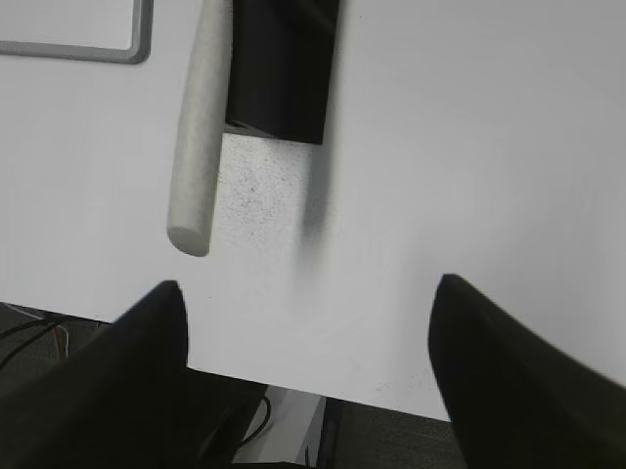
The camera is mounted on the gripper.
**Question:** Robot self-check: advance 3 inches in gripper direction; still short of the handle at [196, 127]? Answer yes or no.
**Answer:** Yes

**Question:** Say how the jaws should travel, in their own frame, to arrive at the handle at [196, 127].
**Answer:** Left 1.9 inches, up 0.9 inches, forward 4.3 inches

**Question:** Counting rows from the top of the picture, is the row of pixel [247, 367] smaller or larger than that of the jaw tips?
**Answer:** Larger

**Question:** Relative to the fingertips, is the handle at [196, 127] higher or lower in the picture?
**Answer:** Higher

